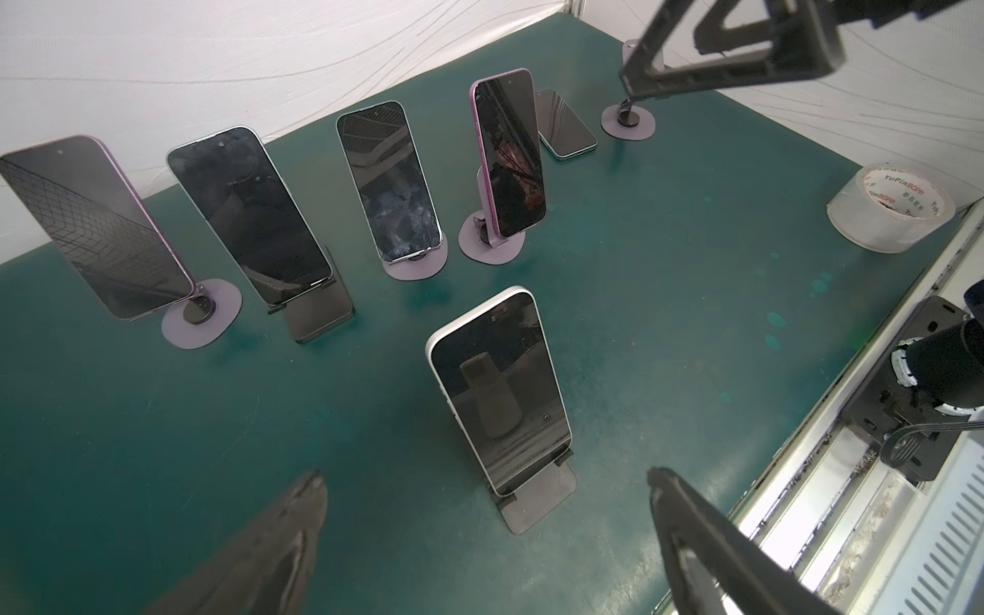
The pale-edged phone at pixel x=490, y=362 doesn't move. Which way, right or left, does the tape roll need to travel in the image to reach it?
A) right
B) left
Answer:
B
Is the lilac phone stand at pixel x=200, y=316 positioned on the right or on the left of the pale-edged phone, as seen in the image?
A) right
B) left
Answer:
B
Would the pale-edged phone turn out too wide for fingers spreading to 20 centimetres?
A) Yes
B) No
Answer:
B
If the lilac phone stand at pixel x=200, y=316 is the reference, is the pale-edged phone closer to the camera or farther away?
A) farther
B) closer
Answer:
B
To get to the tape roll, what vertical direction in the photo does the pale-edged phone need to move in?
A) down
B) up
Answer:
B
